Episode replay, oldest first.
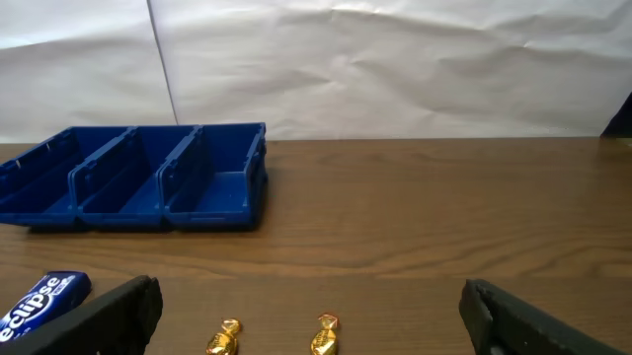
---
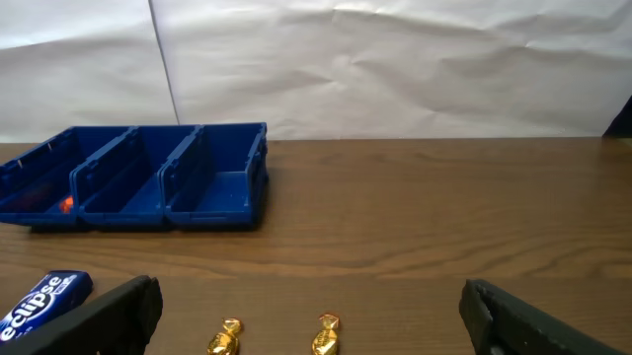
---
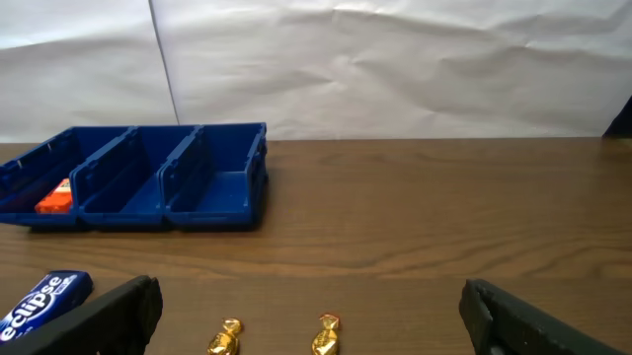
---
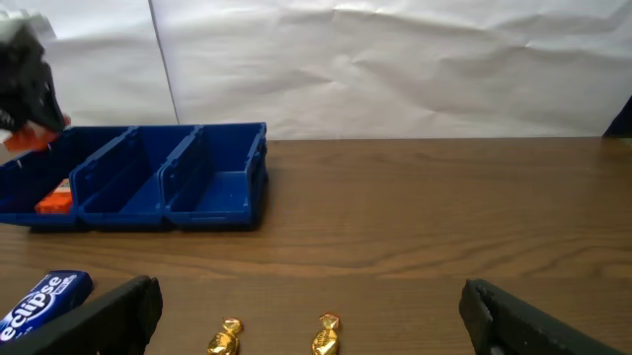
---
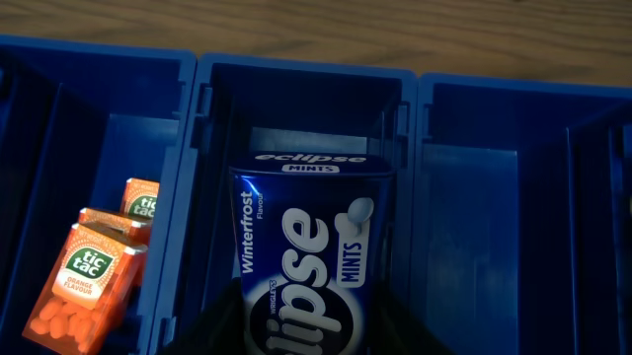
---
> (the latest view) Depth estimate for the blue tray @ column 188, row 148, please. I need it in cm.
13.6 centimeters
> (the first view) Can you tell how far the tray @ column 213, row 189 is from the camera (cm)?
46.9 centimeters
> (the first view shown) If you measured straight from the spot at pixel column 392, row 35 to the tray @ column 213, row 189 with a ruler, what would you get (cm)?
37.3 centimeters
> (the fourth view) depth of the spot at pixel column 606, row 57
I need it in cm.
53.4 centimeters
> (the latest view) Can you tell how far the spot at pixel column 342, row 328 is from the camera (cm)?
6.5 centimeters
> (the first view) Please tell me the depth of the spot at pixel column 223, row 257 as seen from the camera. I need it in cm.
35.5 centimeters
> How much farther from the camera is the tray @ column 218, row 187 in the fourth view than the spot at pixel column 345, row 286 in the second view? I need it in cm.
15.8 centimeters
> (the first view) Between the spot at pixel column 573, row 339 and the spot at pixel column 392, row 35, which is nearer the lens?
the spot at pixel column 573, row 339
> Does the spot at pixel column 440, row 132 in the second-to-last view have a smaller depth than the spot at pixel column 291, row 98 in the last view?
no
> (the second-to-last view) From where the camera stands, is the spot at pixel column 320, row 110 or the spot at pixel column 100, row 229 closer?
the spot at pixel column 100, row 229
